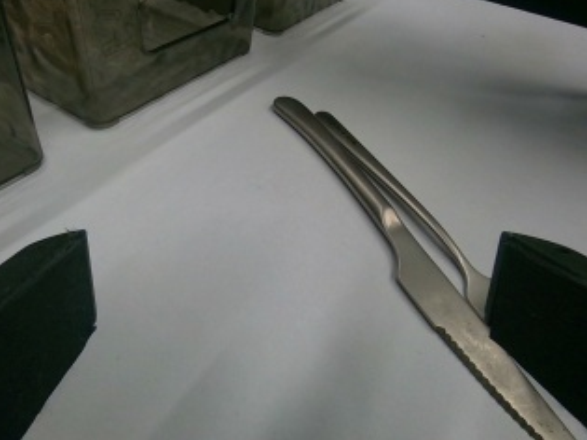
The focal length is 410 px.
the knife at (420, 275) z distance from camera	0.180 meters.
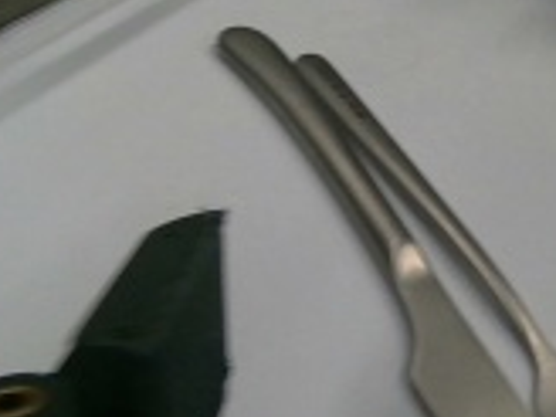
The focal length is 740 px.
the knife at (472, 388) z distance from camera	0.168 meters.
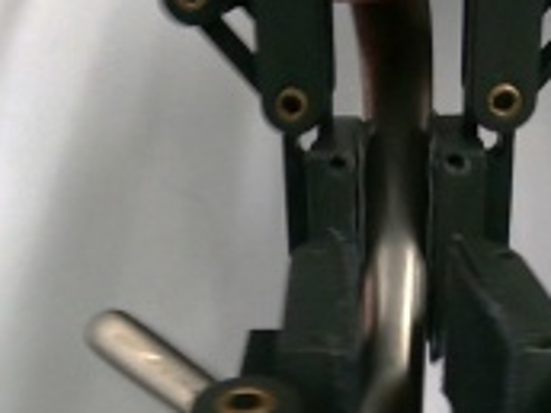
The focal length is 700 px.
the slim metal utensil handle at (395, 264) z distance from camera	0.103 meters.
